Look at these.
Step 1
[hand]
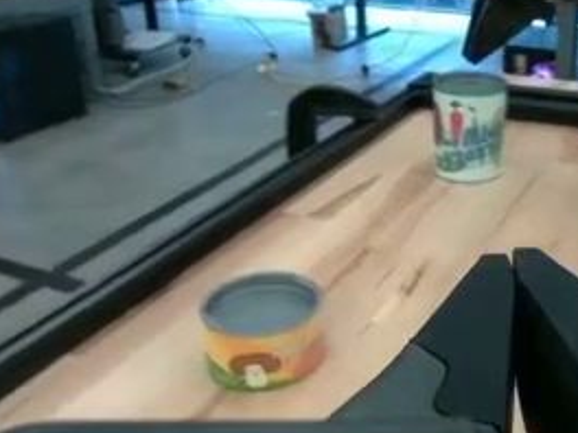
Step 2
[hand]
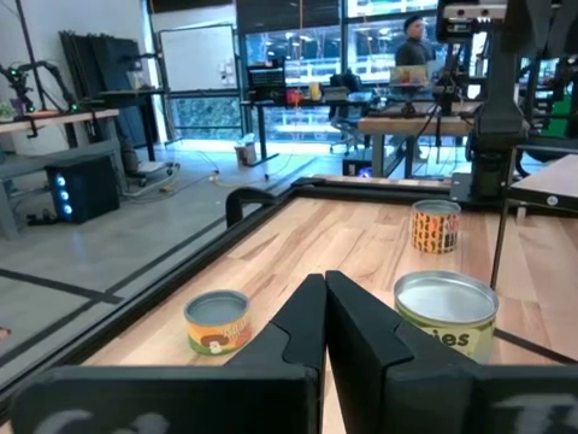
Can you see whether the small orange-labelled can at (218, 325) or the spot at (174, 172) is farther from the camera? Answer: the spot at (174, 172)
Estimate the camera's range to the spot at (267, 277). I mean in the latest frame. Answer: 49.7 cm
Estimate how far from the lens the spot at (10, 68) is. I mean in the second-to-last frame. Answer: 314.7 cm
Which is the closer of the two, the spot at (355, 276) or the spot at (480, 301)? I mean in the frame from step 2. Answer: the spot at (480, 301)
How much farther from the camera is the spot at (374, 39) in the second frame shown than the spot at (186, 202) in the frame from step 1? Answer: 116.9 cm
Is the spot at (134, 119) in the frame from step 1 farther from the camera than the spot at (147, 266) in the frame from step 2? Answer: yes
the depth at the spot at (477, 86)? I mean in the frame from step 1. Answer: 59.1 cm
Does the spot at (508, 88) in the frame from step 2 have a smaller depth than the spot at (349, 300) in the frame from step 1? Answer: no
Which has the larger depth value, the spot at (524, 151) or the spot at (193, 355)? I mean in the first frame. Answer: the spot at (524, 151)
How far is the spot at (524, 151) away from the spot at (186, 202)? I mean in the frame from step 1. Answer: 194.7 cm
